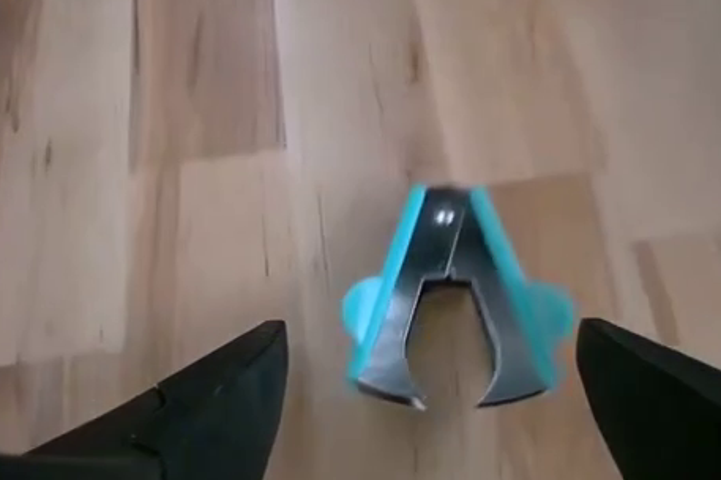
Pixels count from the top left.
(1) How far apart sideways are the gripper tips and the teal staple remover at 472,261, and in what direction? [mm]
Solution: right 8 mm
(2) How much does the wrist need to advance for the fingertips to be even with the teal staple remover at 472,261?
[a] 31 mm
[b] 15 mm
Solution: [b]
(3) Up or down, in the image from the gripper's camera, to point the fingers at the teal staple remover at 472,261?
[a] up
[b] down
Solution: [a]
